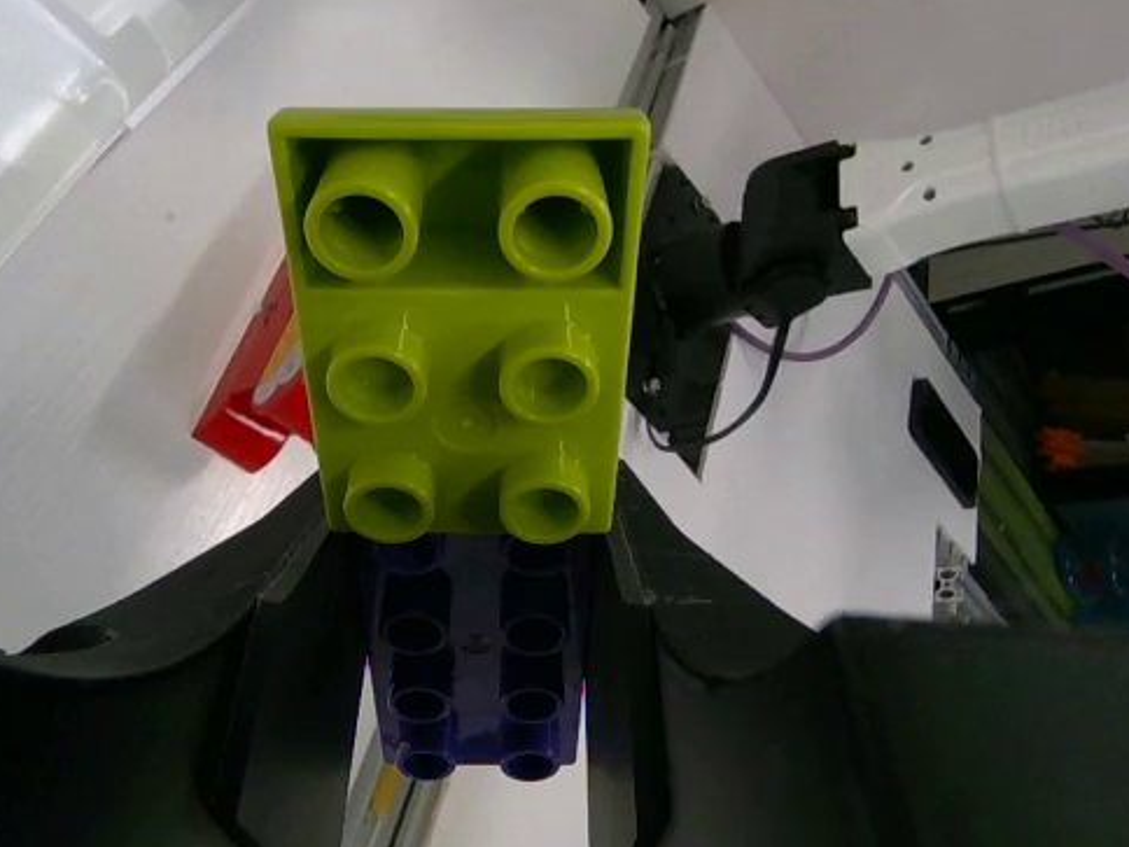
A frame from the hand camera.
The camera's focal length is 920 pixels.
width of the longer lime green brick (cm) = 3
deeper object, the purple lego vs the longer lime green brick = purple lego
